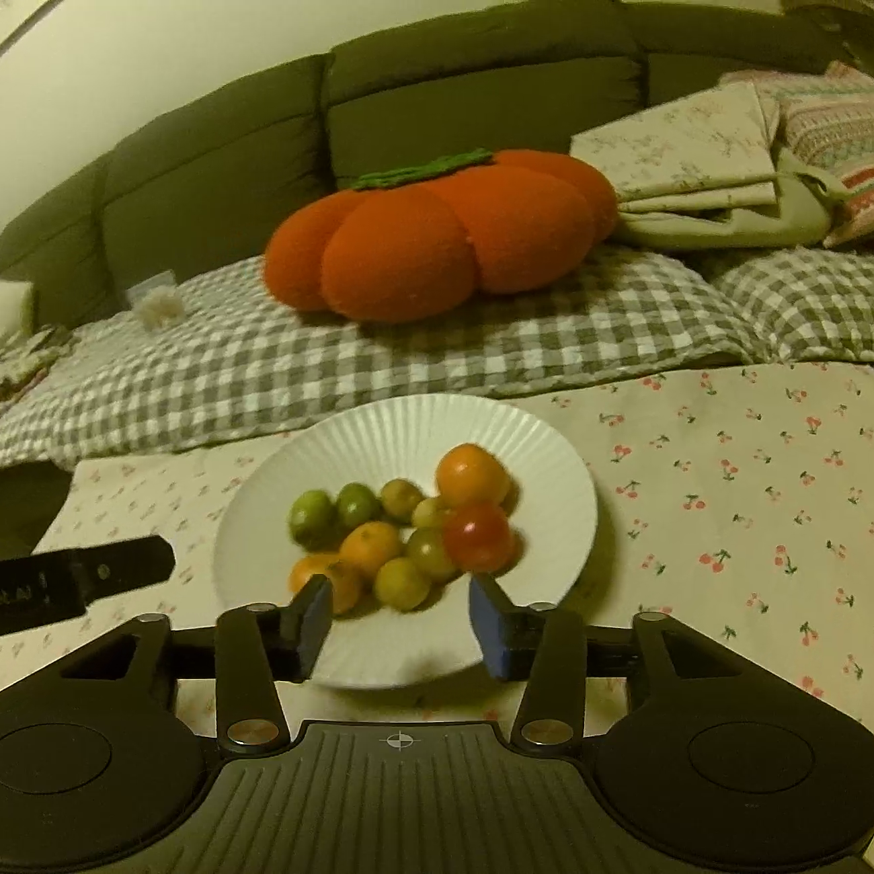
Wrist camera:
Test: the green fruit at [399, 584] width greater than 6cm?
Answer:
No.
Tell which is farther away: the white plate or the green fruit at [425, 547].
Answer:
white plate
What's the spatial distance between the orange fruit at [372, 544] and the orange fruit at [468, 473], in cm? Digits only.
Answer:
6
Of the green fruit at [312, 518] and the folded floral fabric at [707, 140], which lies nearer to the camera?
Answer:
green fruit
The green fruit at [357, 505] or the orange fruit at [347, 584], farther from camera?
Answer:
green fruit
